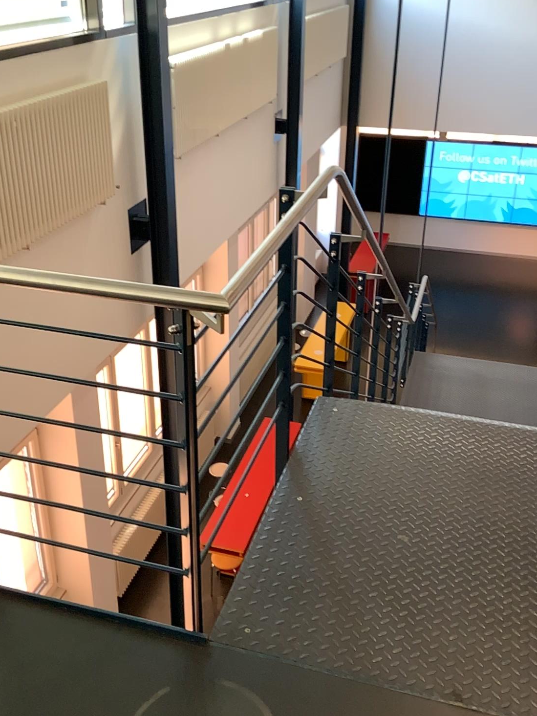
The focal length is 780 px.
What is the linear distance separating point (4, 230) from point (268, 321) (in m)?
2.06

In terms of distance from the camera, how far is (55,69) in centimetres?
443

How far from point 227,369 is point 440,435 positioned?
3.78ft

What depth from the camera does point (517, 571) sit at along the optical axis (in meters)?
2.30

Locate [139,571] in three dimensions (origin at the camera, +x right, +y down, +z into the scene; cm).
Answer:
(-35, 57, 213)

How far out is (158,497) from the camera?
214 centimetres

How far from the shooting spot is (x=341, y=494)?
2613 mm

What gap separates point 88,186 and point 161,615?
328 cm

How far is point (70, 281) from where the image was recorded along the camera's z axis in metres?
1.65

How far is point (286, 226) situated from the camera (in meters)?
2.21

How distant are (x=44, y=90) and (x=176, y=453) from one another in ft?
10.1

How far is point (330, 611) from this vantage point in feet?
7.06

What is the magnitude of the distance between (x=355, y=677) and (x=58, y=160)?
11.3 feet

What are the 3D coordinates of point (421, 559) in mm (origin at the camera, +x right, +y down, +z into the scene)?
(452, 594, 2331)

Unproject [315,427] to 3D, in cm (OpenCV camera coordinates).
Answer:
(18, 26, 295)

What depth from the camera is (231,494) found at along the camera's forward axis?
2332 millimetres

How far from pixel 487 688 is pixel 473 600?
29 centimetres

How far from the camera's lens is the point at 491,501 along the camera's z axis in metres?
2.59
